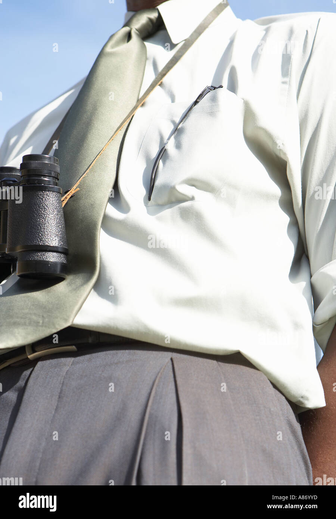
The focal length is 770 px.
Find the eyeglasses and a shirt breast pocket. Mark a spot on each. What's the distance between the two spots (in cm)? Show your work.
Eyeglasses: at (174, 131), depth ≈ 75.0 cm
Shirt breast pocket: at (189, 150), depth ≈ 72.7 cm
Difference across the image ≈ 2.6 cm
Depth difference = 75.0 - 72.7 = 2.3 cm
Distance = √(difference across the image² + depth difference²) = √(2.6² + 2.3²) = 3.5 cm
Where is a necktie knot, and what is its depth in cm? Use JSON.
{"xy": [145, 22], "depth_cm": 88.1}
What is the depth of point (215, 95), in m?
0.750
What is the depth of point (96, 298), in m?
0.688
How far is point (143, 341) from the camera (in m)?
0.667
